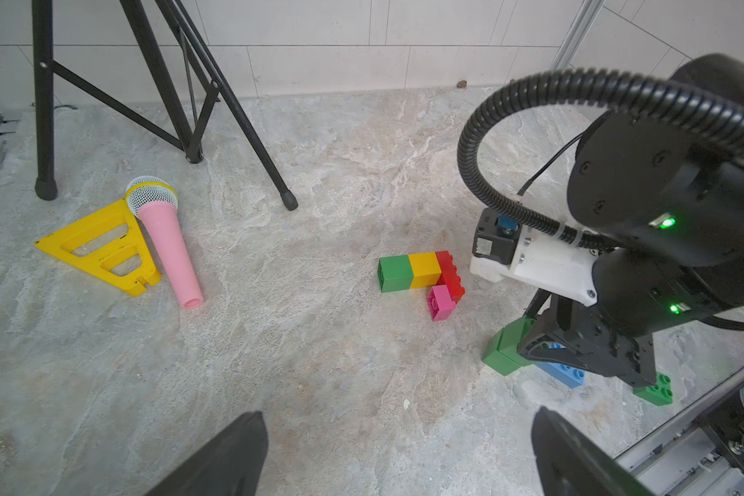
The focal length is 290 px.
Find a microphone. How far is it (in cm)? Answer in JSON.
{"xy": [150, 194], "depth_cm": 34.0}
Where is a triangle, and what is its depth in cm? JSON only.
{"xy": [81, 232], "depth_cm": 33.5}
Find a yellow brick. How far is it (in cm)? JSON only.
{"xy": [424, 260], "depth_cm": 36.7}
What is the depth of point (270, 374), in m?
0.297
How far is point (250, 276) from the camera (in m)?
0.351
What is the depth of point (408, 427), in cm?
29.0
